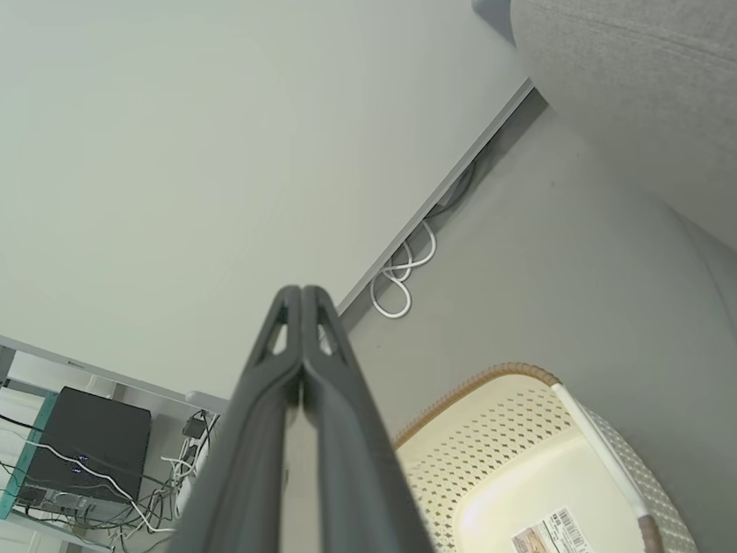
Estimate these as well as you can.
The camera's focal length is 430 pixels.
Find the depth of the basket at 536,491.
Roughly 54 cm.
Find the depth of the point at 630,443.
Roughly 50 cm.
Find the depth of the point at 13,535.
Roughly 209 cm.
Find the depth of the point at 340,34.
Roughly 63 cm.
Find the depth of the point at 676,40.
Roughly 23 cm.
